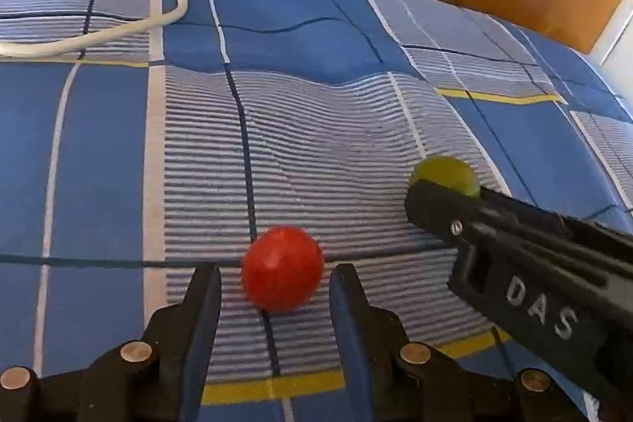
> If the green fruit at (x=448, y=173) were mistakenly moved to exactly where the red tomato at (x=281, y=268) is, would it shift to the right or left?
left
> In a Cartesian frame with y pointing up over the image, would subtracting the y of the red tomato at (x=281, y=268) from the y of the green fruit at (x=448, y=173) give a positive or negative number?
positive
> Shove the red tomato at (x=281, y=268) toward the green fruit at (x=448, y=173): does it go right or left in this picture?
right
